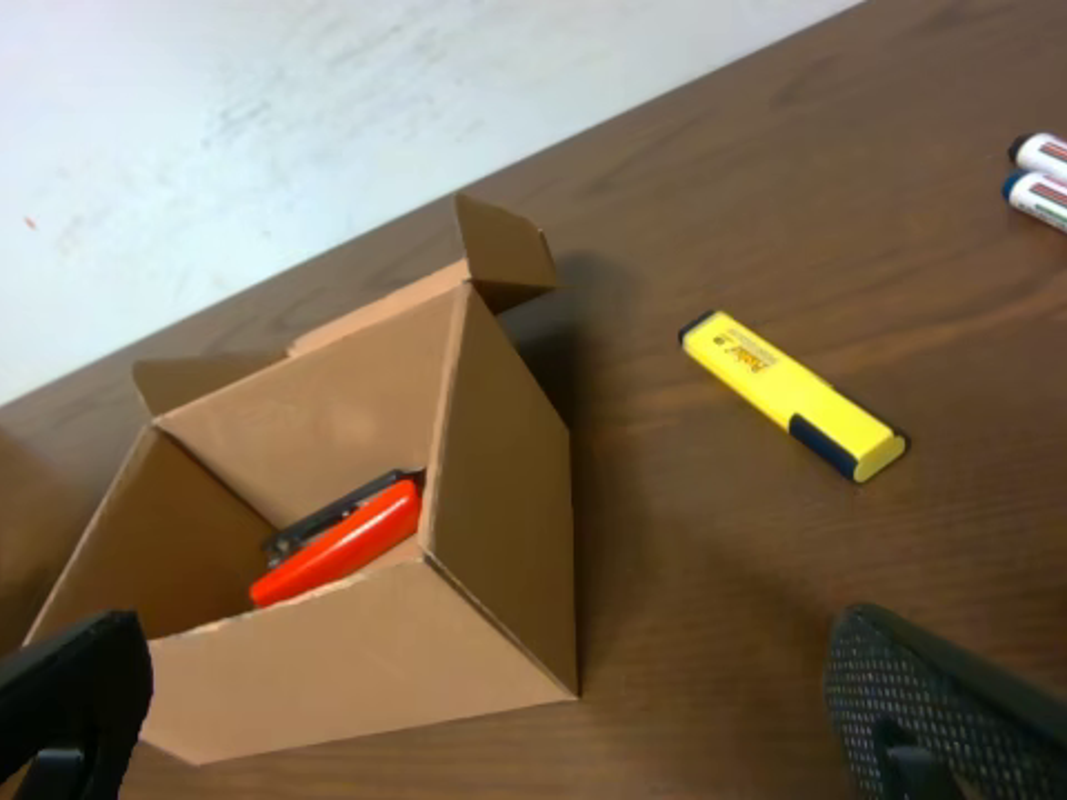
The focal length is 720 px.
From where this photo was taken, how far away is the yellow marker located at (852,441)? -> 24.9 cm
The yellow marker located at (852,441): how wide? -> 2.4 cm
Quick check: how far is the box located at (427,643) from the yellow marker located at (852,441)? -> 16.1 cm
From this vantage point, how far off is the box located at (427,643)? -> 23.1 cm
